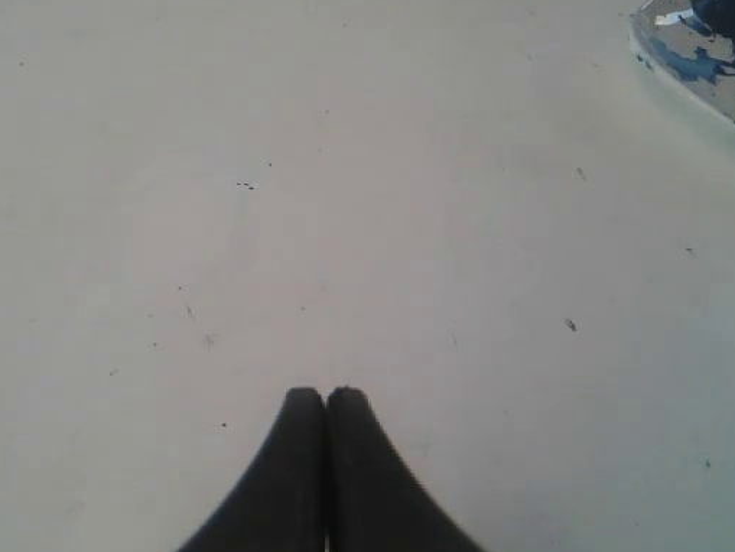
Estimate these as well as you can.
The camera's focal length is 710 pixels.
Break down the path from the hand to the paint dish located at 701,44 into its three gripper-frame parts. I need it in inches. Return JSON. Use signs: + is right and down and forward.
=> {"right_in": 6.7, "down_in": -1.8, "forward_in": 9.1}
